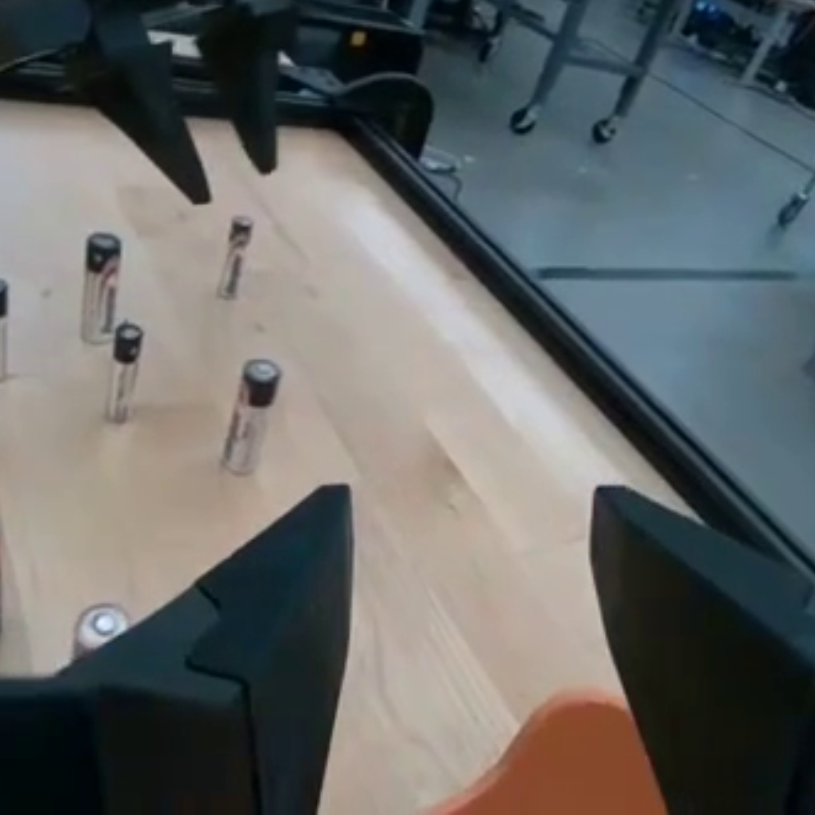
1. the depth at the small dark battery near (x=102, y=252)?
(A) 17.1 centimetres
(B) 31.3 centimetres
B
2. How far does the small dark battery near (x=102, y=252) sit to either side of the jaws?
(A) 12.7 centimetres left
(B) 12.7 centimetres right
A
